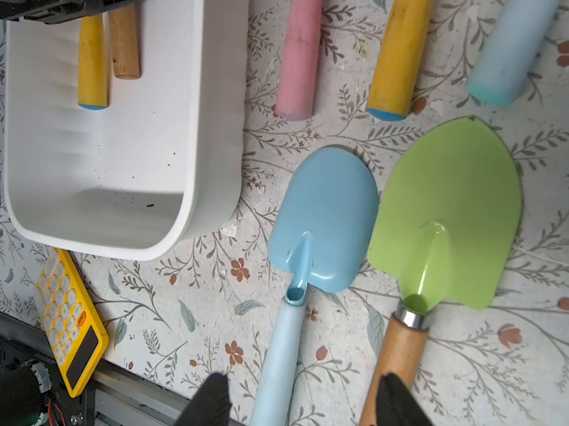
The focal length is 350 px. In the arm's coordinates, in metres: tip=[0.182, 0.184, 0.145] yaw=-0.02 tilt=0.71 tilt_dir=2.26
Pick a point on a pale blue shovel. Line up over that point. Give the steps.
Pale blue shovel: at (319, 238)
Going straight down, the gripper lands at: (410, 301)
Offset right in the picture ≈ -0.058 m
Offset up in the picture ≈ 0.032 m
Picture right, in the arm's axes = (cos(yaw), sin(yaw)) = (cos(-0.02), sin(-0.02)) = (1.000, -0.020)
Picture up, in the arm's axes = (-sin(yaw), cos(yaw)) = (0.020, 1.000)
Move = offset right × picture right + offset up × picture up = -0.058 × (1.000, -0.020) + 0.032 × (0.020, 1.000) = (-0.057, 0.033) m
Goal = tip + move = (0.182, 0.184) + (-0.057, 0.033) = (0.125, 0.217) m
Length of the move = √((-0.057)² + 0.033²) = 0.066 m
Lined up to begin with (within 0.02 m)? 0.066 ≥ 0.02, so no
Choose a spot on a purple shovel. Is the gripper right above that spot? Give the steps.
Purple shovel: at (302, 51)
Going straight down, the gripper lands at: (410, 301)
Offset right in the picture ≈ -0.065 m
Offset up in the picture ≈ 0.146 m
Picture right, in the arm's axes = (cos(yaw), sin(yaw)) = (cos(-0.02), sin(-0.02)) = (1.000, -0.020)
Picture up, in the arm's axes = (-sin(yaw), cos(yaw)) = (0.020, 1.000)
Move = offset right × picture right + offset up × picture up = -0.065 × (1.000, -0.020) + 0.146 × (0.020, 1.000) = (-0.062, 0.147) m
Goal = tip + move = (0.182, 0.184) + (-0.062, 0.147) = (0.120, 0.331) m
Length of the move = √((-0.062)² + 0.147²) = 0.160 m
Lined up (within 0.02 m)? 0.160 ≥ 0.02, so no
